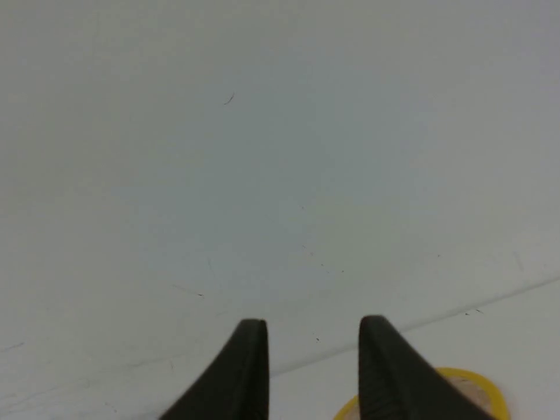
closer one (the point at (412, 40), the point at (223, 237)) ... the point at (412, 40)
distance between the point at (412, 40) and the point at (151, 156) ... 377 mm
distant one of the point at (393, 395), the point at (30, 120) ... the point at (30, 120)
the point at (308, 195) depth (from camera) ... 772 mm
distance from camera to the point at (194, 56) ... 677 mm
